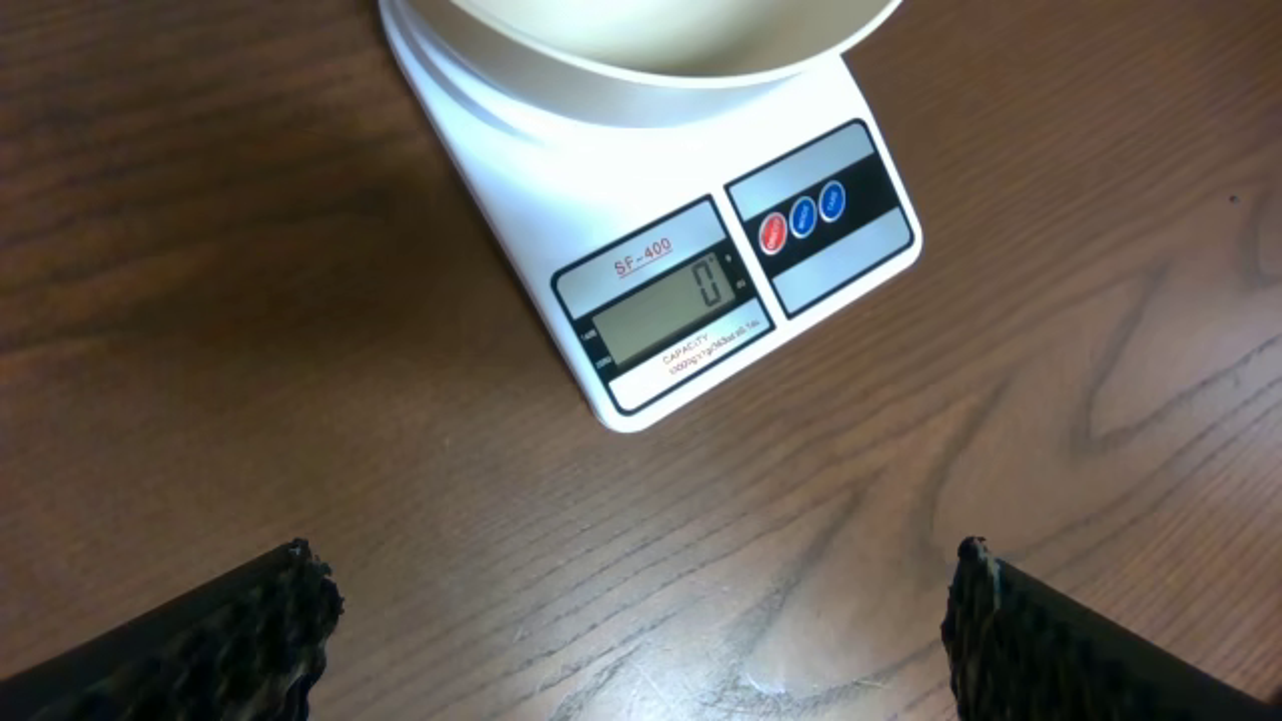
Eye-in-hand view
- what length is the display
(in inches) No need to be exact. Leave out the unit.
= 2
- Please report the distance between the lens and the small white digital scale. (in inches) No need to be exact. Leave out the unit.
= 9
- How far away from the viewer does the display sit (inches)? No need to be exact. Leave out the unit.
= 9
